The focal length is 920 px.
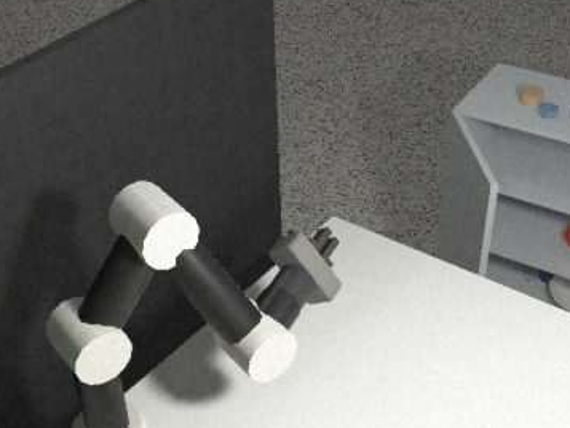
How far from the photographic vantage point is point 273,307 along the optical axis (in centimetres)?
117.4

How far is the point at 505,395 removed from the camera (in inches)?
50.21

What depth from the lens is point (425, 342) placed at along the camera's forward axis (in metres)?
1.363

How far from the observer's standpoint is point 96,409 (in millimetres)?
1141

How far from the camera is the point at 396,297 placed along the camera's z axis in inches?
56.91
